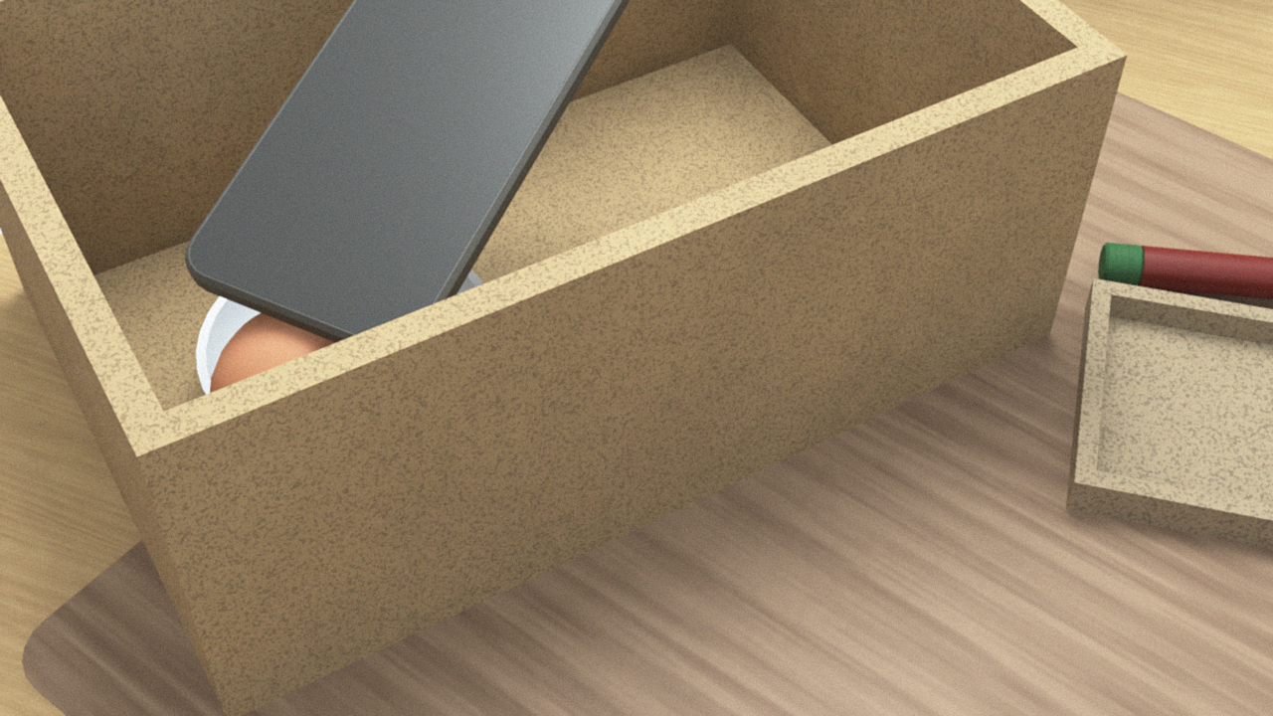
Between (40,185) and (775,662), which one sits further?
(775,662)

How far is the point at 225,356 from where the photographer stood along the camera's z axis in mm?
466

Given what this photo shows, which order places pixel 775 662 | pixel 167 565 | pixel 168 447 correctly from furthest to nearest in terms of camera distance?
pixel 775 662, pixel 167 565, pixel 168 447

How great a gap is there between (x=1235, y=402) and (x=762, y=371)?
0.170 m

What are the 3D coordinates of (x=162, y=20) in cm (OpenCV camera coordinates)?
(-15.2, -10.9, 53.6)

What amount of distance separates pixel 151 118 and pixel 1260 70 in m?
0.434

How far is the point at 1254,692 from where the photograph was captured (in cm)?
48.2

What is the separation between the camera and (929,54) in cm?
55.8

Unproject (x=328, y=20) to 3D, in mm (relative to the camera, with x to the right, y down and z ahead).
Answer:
(-105, -115, 569)

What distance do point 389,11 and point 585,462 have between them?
0.149 metres

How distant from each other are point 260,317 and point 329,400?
7.4 centimetres

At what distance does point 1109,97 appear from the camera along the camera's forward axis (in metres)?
0.498

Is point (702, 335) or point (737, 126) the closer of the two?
point (702, 335)

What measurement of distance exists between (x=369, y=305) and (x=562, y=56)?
97 millimetres

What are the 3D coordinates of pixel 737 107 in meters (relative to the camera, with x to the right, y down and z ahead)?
(0.040, -0.098, 0.653)

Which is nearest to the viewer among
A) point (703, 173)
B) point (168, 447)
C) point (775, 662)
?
point (168, 447)

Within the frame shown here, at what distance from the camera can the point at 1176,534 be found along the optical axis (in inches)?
20.45

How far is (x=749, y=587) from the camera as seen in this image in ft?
1.658

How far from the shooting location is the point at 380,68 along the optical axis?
49.3cm

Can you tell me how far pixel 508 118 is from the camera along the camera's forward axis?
0.480 meters

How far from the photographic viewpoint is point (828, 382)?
521 millimetres

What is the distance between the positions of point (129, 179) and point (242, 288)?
0.134m
